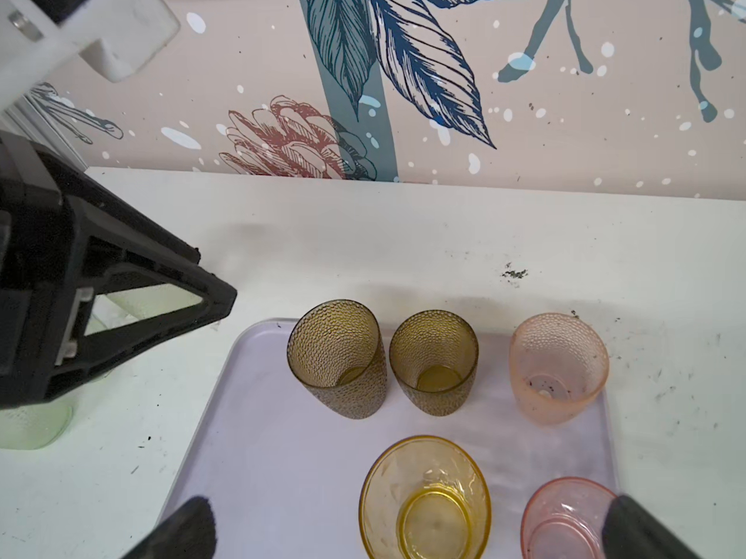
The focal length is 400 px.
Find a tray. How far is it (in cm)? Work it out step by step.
Location: (280, 460)
Endpoints: (174, 483), (615, 483)
Size in the image = 615 - 174 = 441 px
Physical size ~ 38.7 cm
Distance from the camera = focal length * physical size / size in the image = 400 * 38.7 / 441 = 35.1 cm
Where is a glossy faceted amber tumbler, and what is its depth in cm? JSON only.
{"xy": [335, 350], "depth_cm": 37.8}
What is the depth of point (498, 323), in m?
0.424
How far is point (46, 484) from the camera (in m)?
0.389
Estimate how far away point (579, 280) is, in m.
0.441
